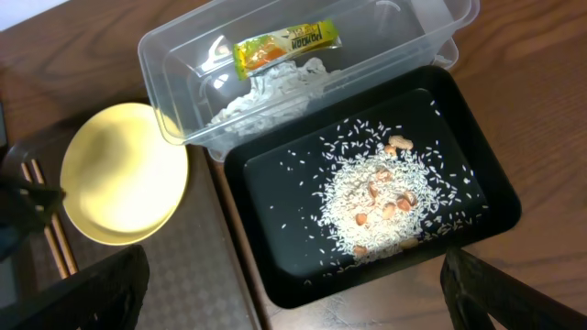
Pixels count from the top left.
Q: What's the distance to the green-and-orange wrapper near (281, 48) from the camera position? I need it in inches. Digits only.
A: 14.4
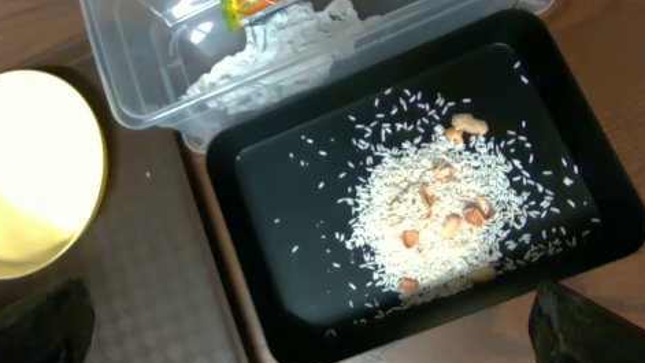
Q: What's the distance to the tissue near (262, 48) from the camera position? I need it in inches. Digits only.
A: 14.3
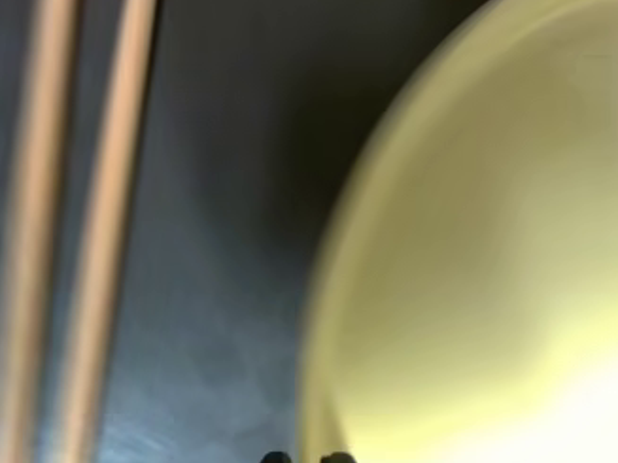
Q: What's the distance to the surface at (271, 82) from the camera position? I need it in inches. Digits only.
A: 5.9
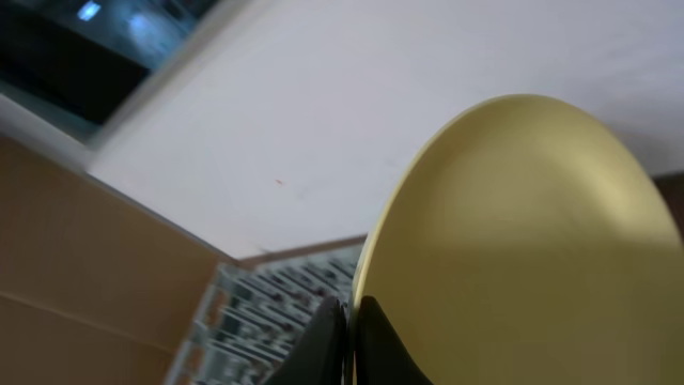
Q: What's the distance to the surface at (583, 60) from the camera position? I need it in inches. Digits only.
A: 10.9
